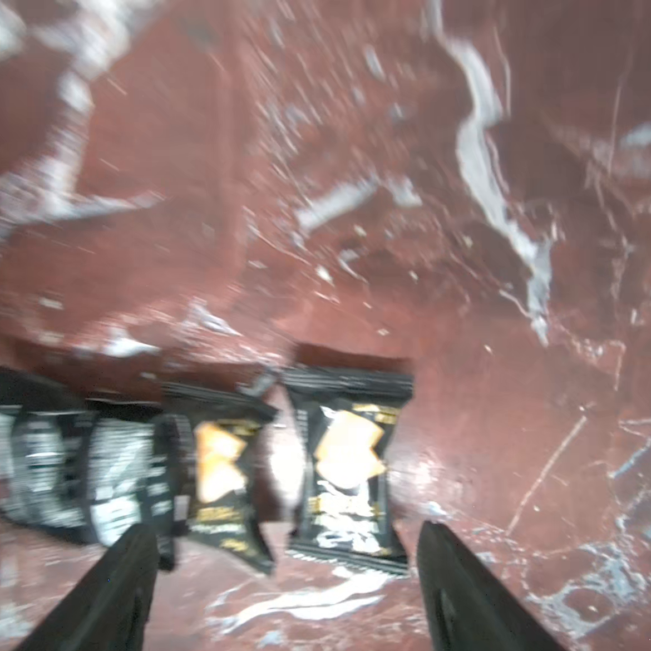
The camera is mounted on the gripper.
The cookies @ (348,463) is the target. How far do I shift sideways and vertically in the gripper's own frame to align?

You'd move 2.6 cm right and 3.0 cm down.

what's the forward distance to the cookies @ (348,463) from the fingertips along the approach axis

5.5 cm.

